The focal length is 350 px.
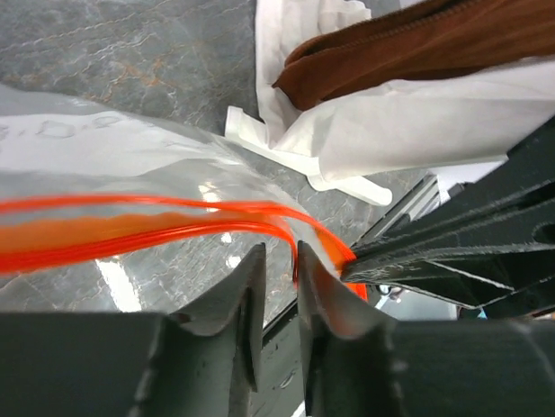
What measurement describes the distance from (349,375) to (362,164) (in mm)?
191

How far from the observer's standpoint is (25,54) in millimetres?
254

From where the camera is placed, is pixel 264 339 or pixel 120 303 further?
pixel 264 339

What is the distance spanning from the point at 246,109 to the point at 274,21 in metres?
0.13

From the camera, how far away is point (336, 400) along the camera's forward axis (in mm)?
56

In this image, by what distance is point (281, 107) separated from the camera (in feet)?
1.41

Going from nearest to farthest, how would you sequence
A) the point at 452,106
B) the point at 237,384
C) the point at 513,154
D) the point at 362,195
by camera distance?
1. the point at 237,384
2. the point at 513,154
3. the point at 452,106
4. the point at 362,195

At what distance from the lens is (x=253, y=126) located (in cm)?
38.7

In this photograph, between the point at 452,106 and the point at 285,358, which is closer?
the point at 452,106

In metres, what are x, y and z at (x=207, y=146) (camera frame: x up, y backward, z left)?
(0.064, -0.366, 0.073)

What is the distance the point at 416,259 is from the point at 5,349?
0.14 metres

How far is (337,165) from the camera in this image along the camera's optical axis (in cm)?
23.1

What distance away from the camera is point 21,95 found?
252mm

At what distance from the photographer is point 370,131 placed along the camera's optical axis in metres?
0.22

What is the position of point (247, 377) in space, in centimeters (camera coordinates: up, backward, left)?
(-3.6, -7.4, 0.6)

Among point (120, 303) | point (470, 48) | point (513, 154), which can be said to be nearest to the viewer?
point (513, 154)

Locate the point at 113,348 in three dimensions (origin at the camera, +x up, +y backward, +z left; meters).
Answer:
(-0.013, -0.032, 0.015)

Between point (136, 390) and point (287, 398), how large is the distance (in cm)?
48.2

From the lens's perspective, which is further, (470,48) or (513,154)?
(470,48)

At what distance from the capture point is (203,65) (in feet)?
1.20

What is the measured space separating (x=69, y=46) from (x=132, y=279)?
0.20 meters

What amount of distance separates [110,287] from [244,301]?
0.826 feet

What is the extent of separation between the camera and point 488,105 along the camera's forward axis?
0.18m
